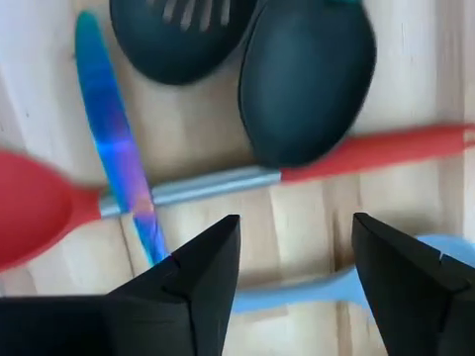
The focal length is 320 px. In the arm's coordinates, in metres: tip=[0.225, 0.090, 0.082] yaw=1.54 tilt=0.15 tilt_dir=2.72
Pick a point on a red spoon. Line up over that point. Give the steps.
Red spoon: at (13, 210)
Going straight down, the gripper lands at: (284, 178)
Error right in the image ≈ -0.149 m
Error up in the image ≈ -0.015 m
Image right, in the arm's axes = (cos(yaw), sin(yaw)) = (cos(1.54), sin(1.54)) = (0.031, 1.000)
Image up, in the arm's axes = (-sin(yaw), cos(yaw)) = (-1.000, 0.031)
Move = error right × image right + error up × image up = -0.149 × (0.031, 1.000) + (-0.015) × (-1.000, 0.031) = (0.010, -0.149) m
Target = tip + move = (0.225, 0.090) + (0.010, -0.149) = (0.235, -0.059) m
Distance to move = √(0.010² + (-0.149)²) = 0.149 m
Lined up before the move (within 0.02 m)? 0.149 ≥ 0.02, so no
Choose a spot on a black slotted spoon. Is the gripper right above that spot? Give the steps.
Black slotted spoon: at (181, 35)
Going straight down, the gripper lands at: (284, 178)
Error right in the image ≈ -0.053 m
Error up in the image ≈ 0.075 m
Image right, in the arm's axes = (cos(yaw), sin(yaw)) = (cos(1.54), sin(1.54)) = (0.031, 1.000)
Image up, in the arm's axes = (-sin(yaw), cos(yaw)) = (-1.000, 0.031)
Move = error right × image right + error up × image up = -0.053 × (0.031, 1.000) + 0.075 × (-1.000, 0.031) = (-0.077, -0.051) m
Target = tip + move = (0.225, 0.090) + (-0.077, -0.051) = (0.148, 0.039) m
Distance to move = √((-0.077)² + (-0.051)²) = 0.092 m
Lined up (within 0.02 m)? 0.092 ≥ 0.02, so no
